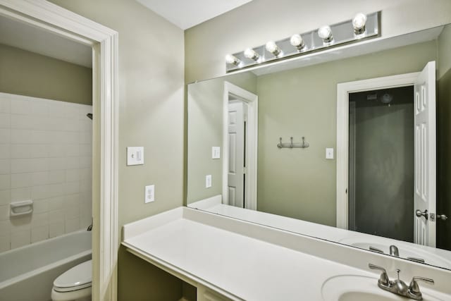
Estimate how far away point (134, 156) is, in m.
1.413
